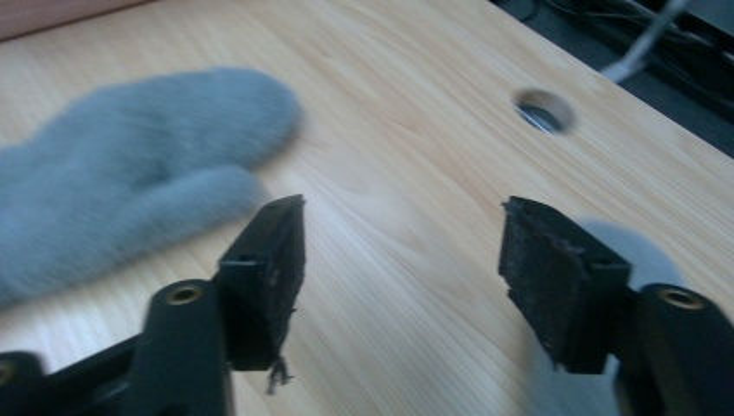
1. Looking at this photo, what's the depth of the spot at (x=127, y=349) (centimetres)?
That's 6.5 centimetres.
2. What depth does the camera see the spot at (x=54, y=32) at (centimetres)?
The depth is 27.7 centimetres.
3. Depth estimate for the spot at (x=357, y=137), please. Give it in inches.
Roughly 10.1 inches from the viewpoint.
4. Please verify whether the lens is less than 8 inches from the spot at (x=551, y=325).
Yes
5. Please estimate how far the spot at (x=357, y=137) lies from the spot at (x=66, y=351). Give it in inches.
Roughly 7.5 inches.
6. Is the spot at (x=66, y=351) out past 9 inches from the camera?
No
